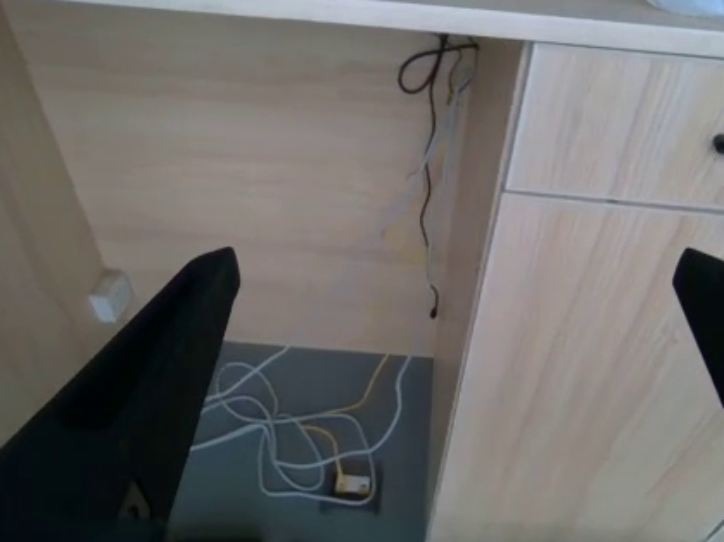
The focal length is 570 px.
Q1. Can you tell how far the spot at pixel (360, 339) is from the camera in centimeters? Use a full sentence.
A1. The z-distance from the camera to the spot at pixel (360, 339) is 134 centimetres.

Q2. Next: the spot at pixel (683, 366) or the spot at pixel (419, 171), which is closer to the camera? Use a full sentence.
A2. Looking at the spot at pixel (683, 366) and the spot at pixel (419, 171), the camera sits closer to the spot at pixel (683, 366).

Q3. For the log: distance between the spot at pixel (692, 9) and the spot at pixel (419, 171) in centimeters? Use a full sentence.
A3. Measured point to point, the spot at pixel (692, 9) and the spot at pixel (419, 171) are 65 centimetres apart.

Q4. Say how far the spot at pixel (360, 339) is from the spot at pixel (360, 397). I need it in centimeters. Use a full sentence.
A4. Going straight from the spot at pixel (360, 339) to the spot at pixel (360, 397) covers 15 centimetres.

Q5. For this image, determine the depth of the spot at pixel (351, 138). I need it in centimeters. Use a full sentence.
A5. Looking through the camera, the spot at pixel (351, 138) is about 101 centimetres away.

Q6. Is the separation between the spot at pixel (676, 73) and the camera under 90 centimetres? (Y/N)
A6. Y.

Q7. Along the viewing direction, how far away is the spot at pixel (692, 9) in centimeters? Use a full sentence.
A7. Looking through the camera, the spot at pixel (692, 9) is about 40 centimetres away.

Q8. Please tell me the depth of the spot at pixel (360, 397) as seen from the camera. I need it in centimeters. Use a full sentence.
A8. The spot at pixel (360, 397) has a depth from the camera of 126 centimetres.

